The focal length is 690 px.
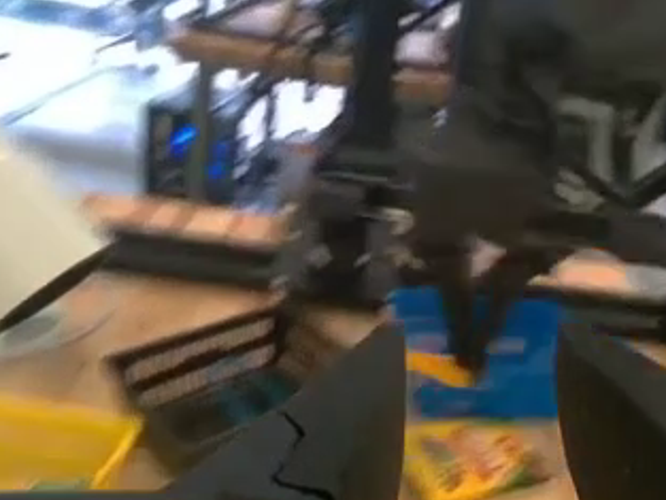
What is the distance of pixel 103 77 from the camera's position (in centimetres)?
399.7

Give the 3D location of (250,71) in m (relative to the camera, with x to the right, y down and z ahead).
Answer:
(-0.217, -0.480, 1.880)

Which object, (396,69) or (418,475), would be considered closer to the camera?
(418,475)

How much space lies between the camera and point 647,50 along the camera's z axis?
0.238m

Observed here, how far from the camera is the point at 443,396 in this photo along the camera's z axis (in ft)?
1.734

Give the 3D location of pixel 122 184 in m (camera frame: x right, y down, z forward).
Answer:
(-0.878, -0.282, 3.050)

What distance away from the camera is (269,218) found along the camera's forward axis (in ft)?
2.755

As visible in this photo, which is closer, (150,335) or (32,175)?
(32,175)

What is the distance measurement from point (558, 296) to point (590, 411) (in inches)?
26.10

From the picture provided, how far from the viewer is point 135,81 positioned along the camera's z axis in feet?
13.203

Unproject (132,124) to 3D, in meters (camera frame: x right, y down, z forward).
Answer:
(-1.011, -0.647, 3.681)

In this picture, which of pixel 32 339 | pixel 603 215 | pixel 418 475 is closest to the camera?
pixel 603 215

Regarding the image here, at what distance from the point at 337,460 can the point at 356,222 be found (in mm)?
597

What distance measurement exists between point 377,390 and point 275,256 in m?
0.657

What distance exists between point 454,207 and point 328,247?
1.320ft

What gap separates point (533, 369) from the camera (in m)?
0.522

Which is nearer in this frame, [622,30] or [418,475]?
[622,30]

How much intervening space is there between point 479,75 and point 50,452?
327 mm

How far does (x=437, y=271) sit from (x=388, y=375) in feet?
0.827

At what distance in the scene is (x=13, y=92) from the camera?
12.460 feet

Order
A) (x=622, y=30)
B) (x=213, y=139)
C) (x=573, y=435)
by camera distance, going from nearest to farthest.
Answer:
(x=573, y=435), (x=622, y=30), (x=213, y=139)

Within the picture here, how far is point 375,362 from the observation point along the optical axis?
89 millimetres

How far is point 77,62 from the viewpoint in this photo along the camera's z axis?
4.093m
